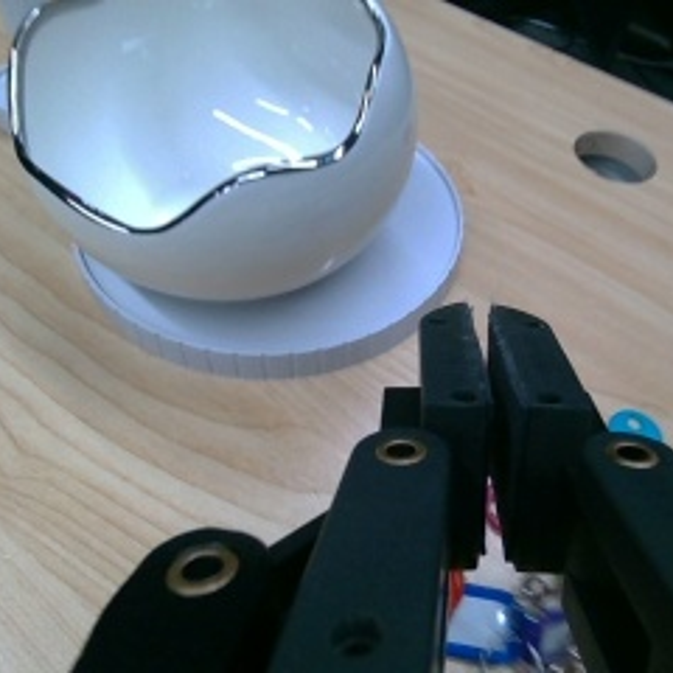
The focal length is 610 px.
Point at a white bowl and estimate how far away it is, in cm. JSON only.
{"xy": [211, 119], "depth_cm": 25.5}
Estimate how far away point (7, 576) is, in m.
0.18
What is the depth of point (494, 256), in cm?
29.1
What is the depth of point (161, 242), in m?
0.18
